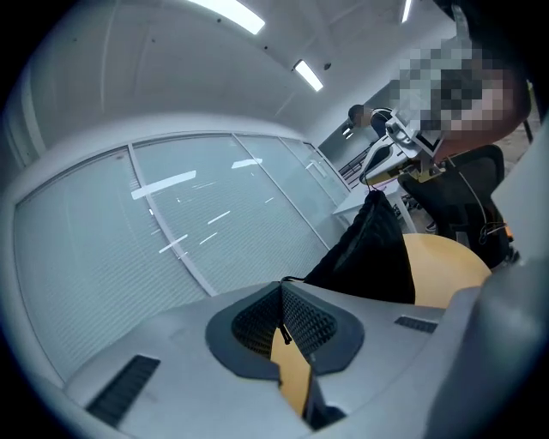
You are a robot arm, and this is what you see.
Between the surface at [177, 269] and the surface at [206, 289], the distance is 179 mm.
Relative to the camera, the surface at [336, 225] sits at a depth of 1816 mm.
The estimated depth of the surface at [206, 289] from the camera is 583 mm.
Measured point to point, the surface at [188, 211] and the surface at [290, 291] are 839 mm apart.
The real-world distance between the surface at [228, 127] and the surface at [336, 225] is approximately 2009 mm.
